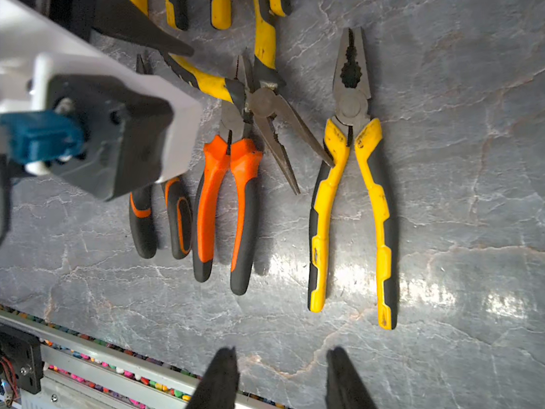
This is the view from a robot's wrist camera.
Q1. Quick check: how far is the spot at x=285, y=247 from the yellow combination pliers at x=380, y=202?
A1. 82 millimeters

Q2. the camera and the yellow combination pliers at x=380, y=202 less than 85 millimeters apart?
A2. no

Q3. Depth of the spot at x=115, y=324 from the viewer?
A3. 358 millimeters

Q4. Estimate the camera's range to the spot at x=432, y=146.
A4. 198 millimeters

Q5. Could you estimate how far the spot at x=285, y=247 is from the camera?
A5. 255 millimeters

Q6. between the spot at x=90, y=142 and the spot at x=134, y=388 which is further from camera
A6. the spot at x=134, y=388

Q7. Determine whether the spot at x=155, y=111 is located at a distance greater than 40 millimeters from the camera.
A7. yes

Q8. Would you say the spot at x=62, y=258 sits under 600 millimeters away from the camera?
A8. yes

